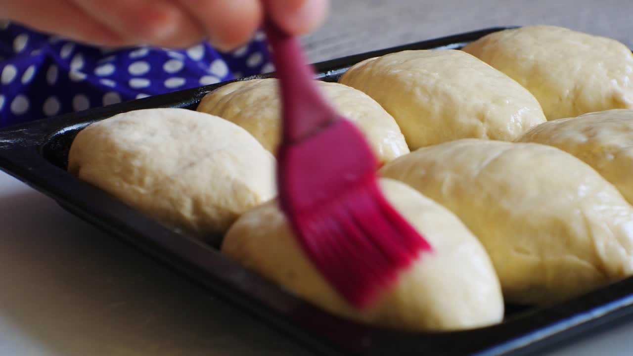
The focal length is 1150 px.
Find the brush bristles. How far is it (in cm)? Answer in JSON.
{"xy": [359, 242], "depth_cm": 40.2}
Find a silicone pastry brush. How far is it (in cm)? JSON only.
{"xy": [334, 186], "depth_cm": 39.9}
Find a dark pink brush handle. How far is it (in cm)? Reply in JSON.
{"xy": [296, 87], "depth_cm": 37.7}
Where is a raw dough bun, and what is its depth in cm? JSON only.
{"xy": [418, 288], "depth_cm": 41.1}
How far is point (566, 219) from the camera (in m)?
0.476
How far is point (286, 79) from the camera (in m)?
0.376
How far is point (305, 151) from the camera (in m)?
0.385
